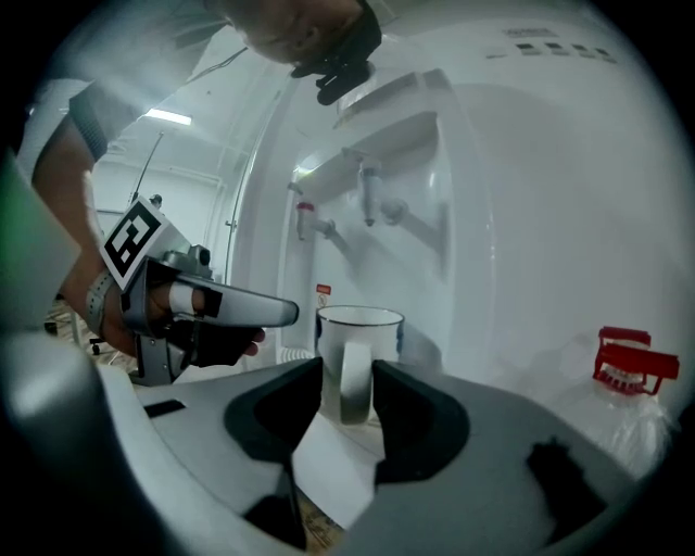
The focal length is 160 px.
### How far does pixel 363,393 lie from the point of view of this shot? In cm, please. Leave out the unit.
8.3

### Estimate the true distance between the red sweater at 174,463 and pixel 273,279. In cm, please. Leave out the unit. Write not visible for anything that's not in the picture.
not visible

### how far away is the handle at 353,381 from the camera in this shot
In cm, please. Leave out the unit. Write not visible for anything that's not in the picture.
8.3

